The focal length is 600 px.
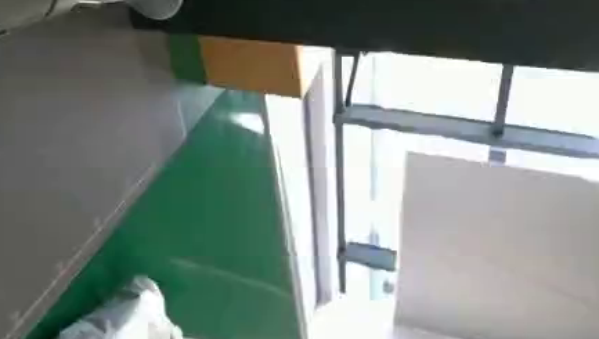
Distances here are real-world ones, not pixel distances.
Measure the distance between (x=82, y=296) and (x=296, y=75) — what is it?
0.285m

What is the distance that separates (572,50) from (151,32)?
1.071ft

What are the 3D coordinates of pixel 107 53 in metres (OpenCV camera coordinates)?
(-0.147, -0.089, 0.438)

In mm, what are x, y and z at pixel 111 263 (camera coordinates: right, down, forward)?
(-158, 78, 492)

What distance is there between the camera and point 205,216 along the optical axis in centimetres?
67.7

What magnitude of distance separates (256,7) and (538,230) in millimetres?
2382

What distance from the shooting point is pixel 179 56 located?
0.557 m

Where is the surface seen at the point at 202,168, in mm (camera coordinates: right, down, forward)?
(-108, -2, 652)

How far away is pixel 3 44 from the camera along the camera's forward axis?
33.4cm

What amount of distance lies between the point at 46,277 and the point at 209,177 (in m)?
0.282

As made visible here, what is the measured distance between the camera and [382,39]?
383mm

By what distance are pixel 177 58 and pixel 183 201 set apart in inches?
5.95

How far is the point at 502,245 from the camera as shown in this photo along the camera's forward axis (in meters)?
2.629

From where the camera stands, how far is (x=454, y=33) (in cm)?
36.4

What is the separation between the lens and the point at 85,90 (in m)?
0.419

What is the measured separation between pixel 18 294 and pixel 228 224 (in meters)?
0.387

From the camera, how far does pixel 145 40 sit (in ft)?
1.619

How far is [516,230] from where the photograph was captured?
257.4 cm

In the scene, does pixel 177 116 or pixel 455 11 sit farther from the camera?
pixel 177 116

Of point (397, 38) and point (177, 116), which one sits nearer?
point (397, 38)
